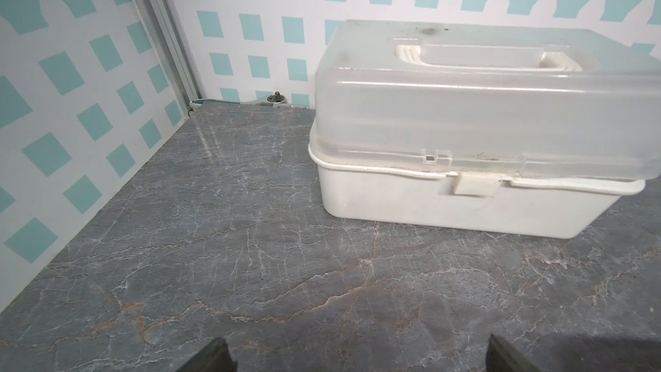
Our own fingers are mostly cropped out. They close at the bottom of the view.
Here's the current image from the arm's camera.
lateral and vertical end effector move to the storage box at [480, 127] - Right by 86 mm and up by 54 mm
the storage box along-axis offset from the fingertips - 117 mm
